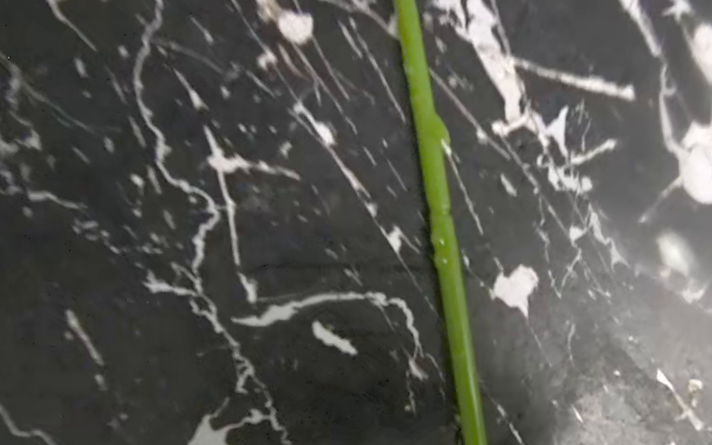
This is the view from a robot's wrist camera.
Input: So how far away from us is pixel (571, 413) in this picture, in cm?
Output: 12.6cm
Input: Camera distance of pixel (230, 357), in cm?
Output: 13.2cm
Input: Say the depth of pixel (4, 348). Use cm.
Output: 13.5cm
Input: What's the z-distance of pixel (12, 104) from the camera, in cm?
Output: 13.6cm
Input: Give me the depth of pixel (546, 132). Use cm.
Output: 12.8cm
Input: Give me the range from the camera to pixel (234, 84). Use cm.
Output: 13.3cm
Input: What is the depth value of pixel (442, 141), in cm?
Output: 12.6cm
